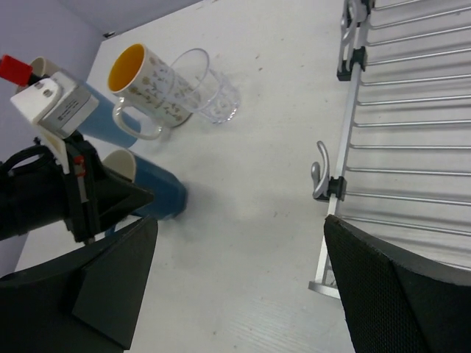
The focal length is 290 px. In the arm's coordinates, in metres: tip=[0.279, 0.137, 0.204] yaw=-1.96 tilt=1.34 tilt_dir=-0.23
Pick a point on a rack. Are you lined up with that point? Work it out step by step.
Rack: pixel (399, 184)
Going straight down, the gripper lands at: (339, 261)
Gap right in the picture: about 0.068 m
Gap up in the picture: about 0.070 m
Picture right, in the arm's axes = (cos(yaw), sin(yaw)) = (cos(-1.96), sin(-1.96)) = (-0.379, -0.925)
Picture up, in the arm's axes = (-sin(yaw), cos(yaw)) = (0.925, -0.379)
Move = gap right * picture right + gap up * picture up = 0.068 * (-0.379, -0.925) + 0.070 * (0.925, -0.379) = (0.039, -0.089) m
Target = tip + move = (0.279, 0.137) + (0.039, -0.089) = (0.318, 0.048) m
Length of the move = sqrt(0.039^2 + (-0.089)^2) = 0.097 m
Lined up (within 0.02 m)? 0.097 >= 0.02, so no
